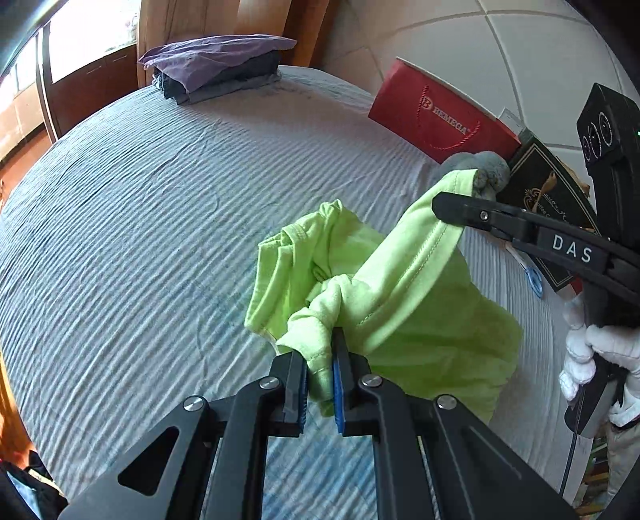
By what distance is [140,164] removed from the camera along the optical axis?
0.832ft

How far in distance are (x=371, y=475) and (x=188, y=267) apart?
254 millimetres

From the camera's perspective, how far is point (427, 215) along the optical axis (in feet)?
0.49

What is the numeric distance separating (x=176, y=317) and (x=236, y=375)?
0.07 meters

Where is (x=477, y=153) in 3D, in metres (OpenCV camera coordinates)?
(0.282, -0.209, 0.329)

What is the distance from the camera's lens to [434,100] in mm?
313

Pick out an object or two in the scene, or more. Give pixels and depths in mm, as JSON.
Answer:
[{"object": "lime-green shirt", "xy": [400, 312], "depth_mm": 127}, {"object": "red paper bag", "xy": [436, 116], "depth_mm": 334}, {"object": "bed", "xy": [140, 192], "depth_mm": 233}]

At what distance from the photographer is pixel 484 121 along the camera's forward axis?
281mm

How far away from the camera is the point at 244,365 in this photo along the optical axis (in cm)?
18.4

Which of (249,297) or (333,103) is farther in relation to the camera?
(333,103)

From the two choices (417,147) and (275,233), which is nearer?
(275,233)

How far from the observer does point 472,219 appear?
0.13m

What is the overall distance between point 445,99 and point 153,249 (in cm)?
47.6

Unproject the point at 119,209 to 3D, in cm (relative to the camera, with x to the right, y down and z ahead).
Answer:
(-23.6, -7.5, 21.6)

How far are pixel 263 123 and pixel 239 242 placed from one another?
0.795 feet

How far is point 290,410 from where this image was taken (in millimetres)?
68

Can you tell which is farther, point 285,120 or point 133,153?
point 285,120

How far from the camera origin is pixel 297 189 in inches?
11.30
